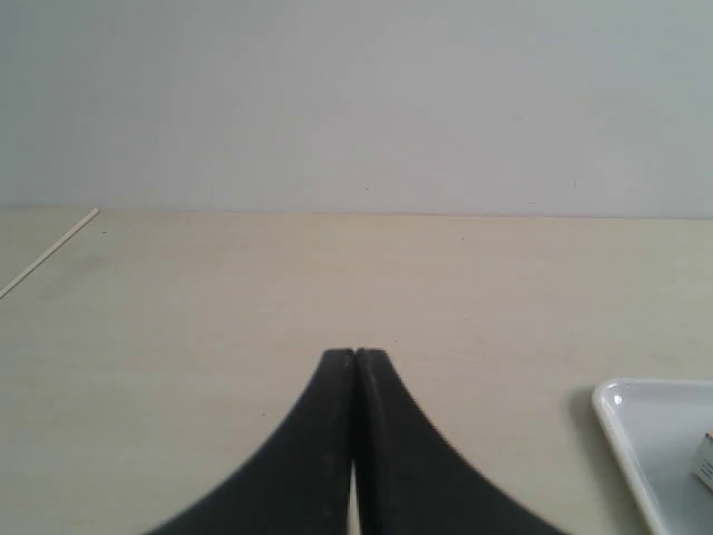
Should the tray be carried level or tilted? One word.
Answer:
Level
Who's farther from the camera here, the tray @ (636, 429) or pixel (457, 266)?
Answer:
Pixel (457, 266)
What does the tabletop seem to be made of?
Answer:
Wood or wood-look laminate
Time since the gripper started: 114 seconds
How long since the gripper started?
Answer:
114 seconds
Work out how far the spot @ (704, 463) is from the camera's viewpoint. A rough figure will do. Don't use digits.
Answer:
Thirteen inches
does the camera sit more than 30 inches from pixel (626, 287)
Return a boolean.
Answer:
False
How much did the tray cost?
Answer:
I can't tell its price from the photo.
